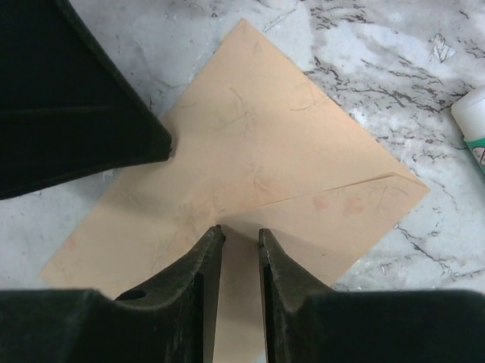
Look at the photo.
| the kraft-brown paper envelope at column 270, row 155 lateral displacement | 1.4 centimeters to the right |
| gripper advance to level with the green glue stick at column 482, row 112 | 2.1 centimeters |
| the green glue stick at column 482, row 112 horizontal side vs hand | right |
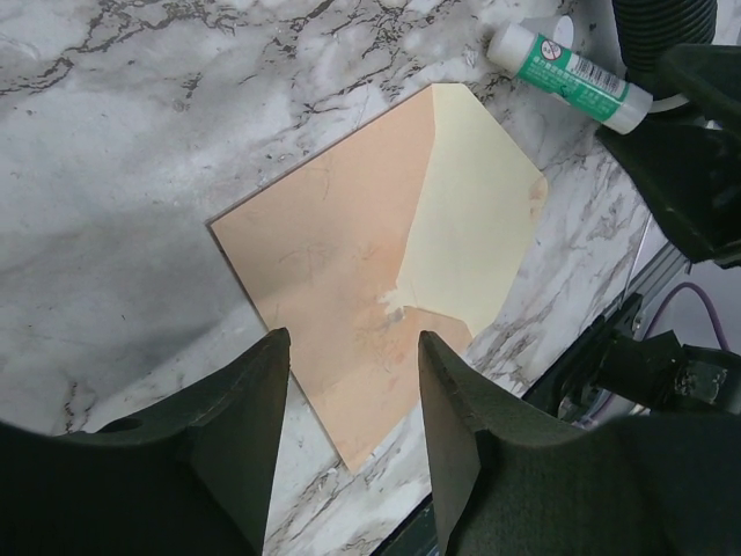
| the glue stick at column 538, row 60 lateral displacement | 8.2 centimeters to the right |
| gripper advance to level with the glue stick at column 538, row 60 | 13.0 centimeters |
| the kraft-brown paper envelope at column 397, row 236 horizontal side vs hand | right |
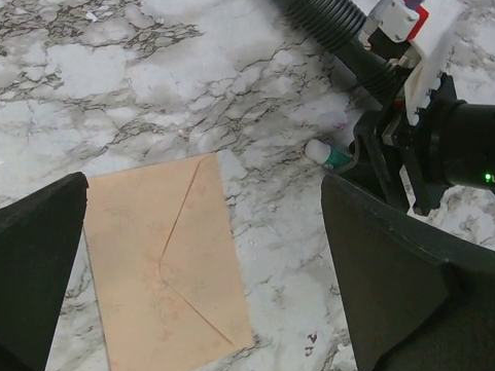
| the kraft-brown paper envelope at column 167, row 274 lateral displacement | 3.5 centimeters to the left |
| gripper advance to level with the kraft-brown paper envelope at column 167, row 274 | 3.4 centimeters |
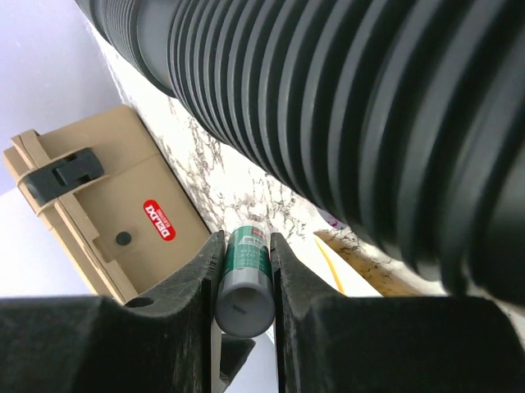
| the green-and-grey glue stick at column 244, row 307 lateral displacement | 0.1 centimeters to the left |
